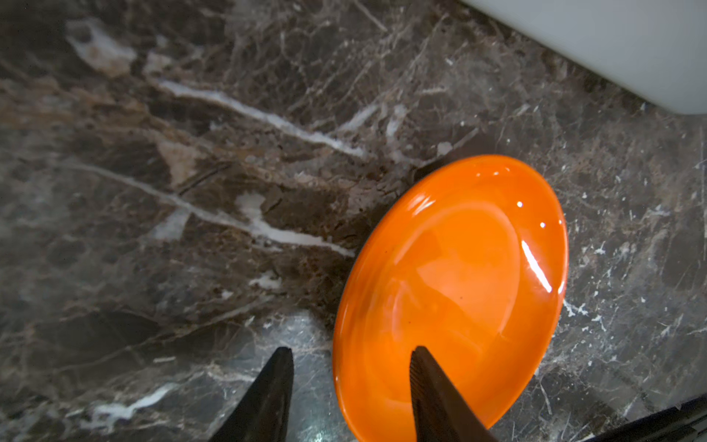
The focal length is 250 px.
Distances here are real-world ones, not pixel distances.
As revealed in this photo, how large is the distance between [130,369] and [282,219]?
8.0 cm

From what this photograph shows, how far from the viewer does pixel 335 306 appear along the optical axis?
124 mm

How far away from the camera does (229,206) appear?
0.326 feet

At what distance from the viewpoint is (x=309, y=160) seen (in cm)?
10.7

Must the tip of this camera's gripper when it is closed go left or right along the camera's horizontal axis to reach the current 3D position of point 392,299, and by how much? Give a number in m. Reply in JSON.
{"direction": "right", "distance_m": 0.022}

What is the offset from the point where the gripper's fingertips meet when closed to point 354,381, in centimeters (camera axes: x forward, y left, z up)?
(1.9, -0.3, -1.7)

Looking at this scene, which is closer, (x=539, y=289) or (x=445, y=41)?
(x=445, y=41)

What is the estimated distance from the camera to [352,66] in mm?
106

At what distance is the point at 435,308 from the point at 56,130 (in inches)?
6.59

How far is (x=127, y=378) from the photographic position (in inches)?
3.86

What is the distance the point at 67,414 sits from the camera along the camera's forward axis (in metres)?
0.093

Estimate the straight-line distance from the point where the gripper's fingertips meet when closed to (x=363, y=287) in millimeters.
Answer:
27

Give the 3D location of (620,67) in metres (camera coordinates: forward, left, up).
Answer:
(0.131, -0.144, 0.076)

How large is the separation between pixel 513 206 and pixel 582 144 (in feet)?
0.280

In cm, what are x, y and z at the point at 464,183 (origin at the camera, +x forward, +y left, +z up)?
(11.9, -5.5, 1.7)

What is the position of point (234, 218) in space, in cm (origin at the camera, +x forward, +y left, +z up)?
(10.1, 4.7, 0.1)

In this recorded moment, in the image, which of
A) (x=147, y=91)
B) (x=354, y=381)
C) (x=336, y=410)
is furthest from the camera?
(x=336, y=410)

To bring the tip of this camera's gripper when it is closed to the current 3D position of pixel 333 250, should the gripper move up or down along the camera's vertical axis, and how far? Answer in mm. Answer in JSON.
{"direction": "up", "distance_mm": 38}

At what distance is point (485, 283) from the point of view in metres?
0.146

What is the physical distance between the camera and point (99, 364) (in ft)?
0.308

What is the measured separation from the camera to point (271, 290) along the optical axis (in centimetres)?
11.2

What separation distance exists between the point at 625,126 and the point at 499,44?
0.134m

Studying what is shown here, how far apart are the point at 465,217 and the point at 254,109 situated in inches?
4.35

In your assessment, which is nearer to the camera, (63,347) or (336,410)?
(63,347)

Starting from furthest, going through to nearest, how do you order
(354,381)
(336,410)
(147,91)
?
(336,410) → (354,381) → (147,91)

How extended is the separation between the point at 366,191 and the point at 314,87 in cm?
4.7
